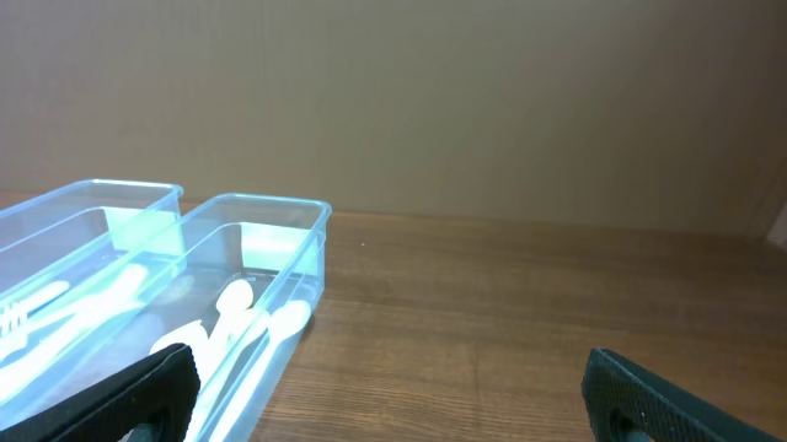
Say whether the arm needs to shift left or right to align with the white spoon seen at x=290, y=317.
left
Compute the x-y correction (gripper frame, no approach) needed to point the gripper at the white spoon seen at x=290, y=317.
left by 10cm, down by 17cm
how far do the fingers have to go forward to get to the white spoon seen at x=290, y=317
24cm
